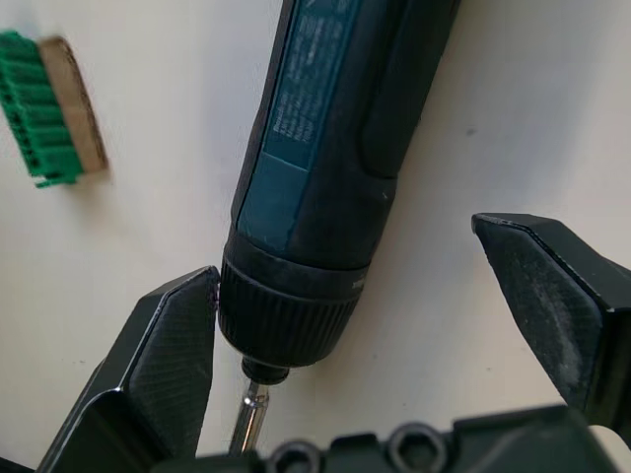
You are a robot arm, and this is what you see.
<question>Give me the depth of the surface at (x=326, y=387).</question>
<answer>Roughly 12.3 cm.</answer>
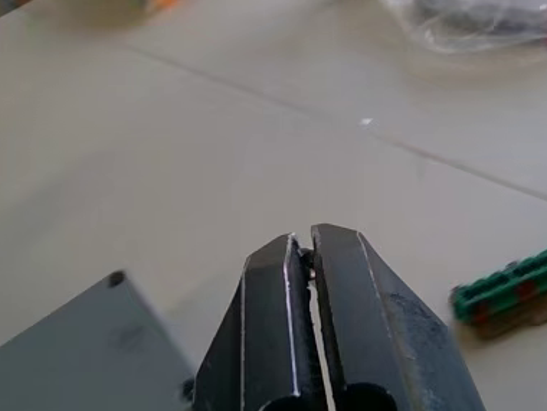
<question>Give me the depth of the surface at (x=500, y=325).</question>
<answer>Roughly 19.7 cm.</answer>
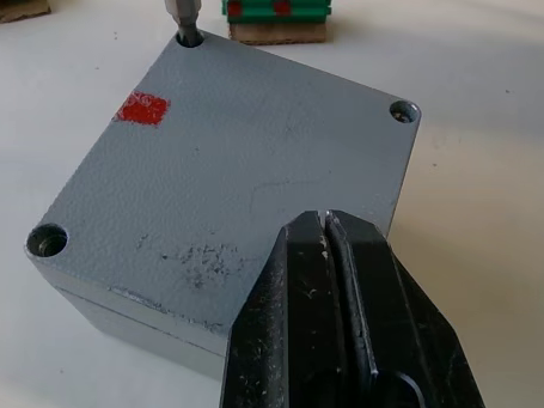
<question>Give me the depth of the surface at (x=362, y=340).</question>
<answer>Roughly 6.2 cm.</answer>
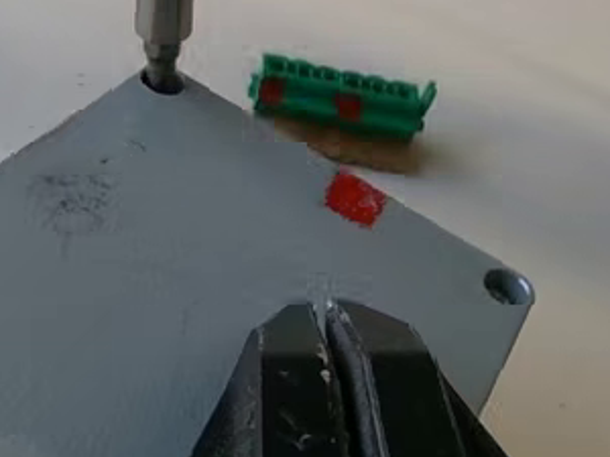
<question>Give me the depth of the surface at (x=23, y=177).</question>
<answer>Roughly 11.3 cm.</answer>
